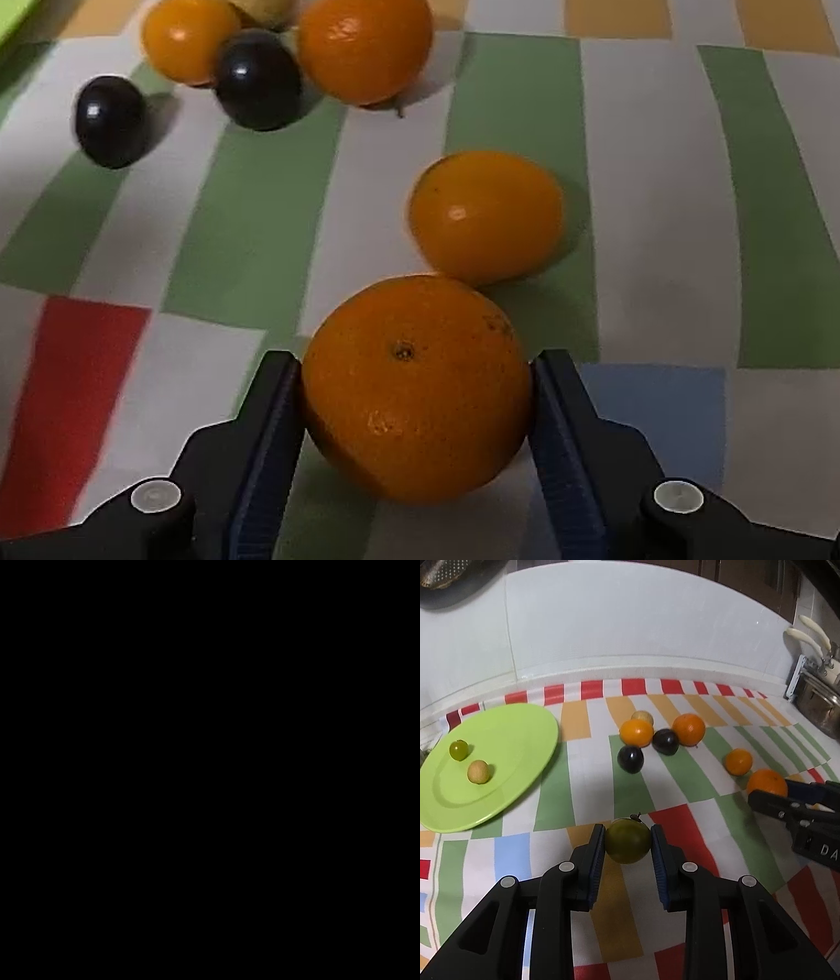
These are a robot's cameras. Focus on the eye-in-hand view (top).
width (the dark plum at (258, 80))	0.025m
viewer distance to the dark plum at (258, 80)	0.188m
